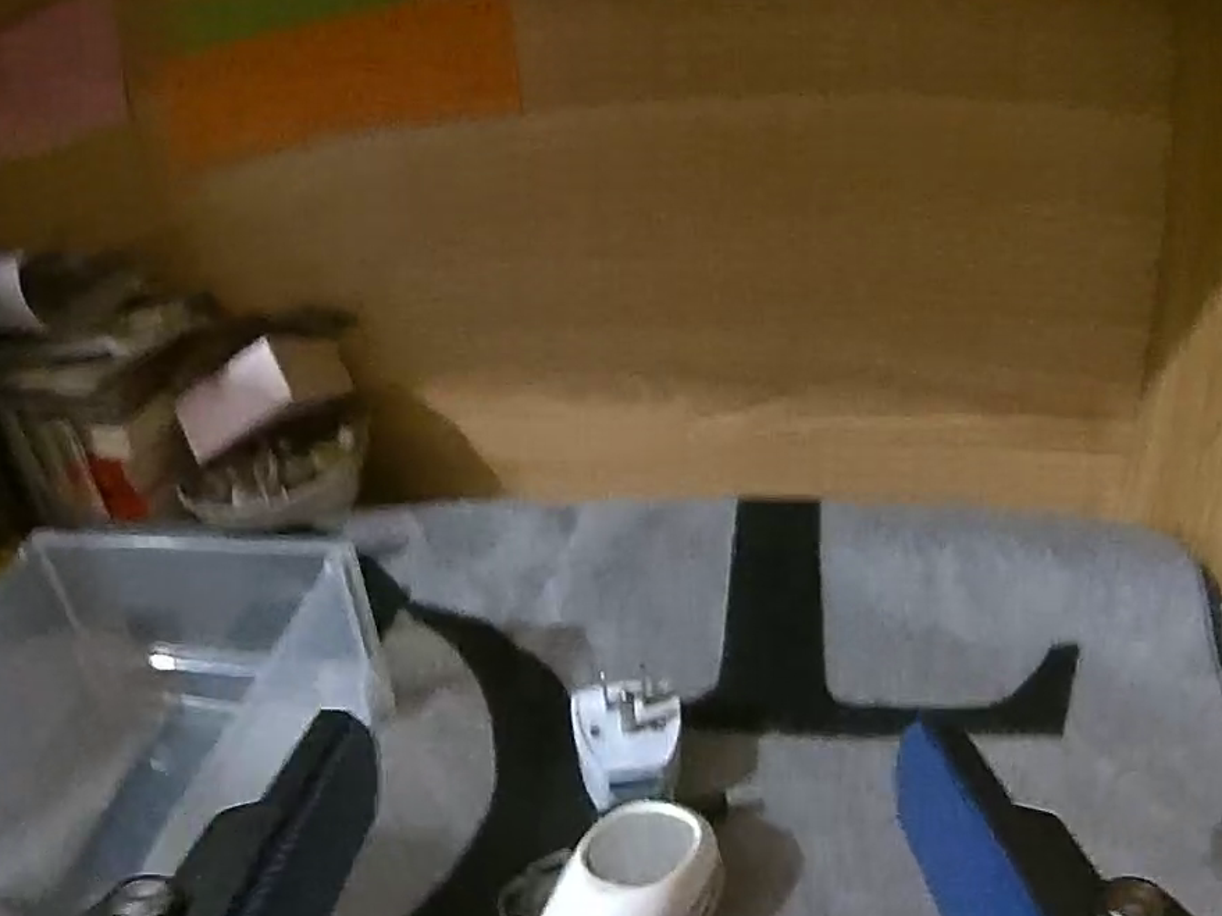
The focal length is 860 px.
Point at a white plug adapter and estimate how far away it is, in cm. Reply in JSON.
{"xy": [629, 745], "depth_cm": 27.3}
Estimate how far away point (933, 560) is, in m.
0.363
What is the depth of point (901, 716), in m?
0.304
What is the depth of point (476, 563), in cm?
39.9
